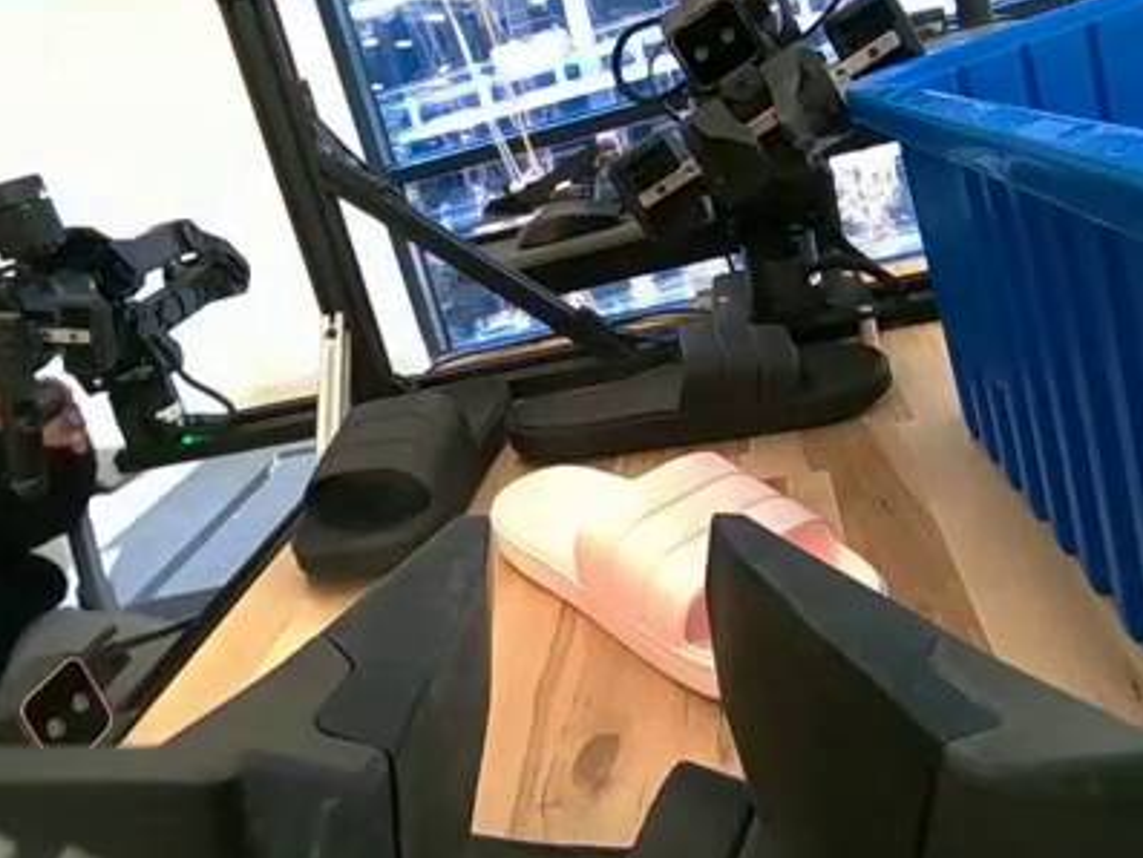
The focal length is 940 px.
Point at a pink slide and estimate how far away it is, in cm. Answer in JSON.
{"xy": [603, 534], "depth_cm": 43.9}
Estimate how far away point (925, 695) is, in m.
0.07
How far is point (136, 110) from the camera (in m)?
2.59
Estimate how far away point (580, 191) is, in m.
1.27
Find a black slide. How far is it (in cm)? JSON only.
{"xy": [418, 444], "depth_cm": 61.1}
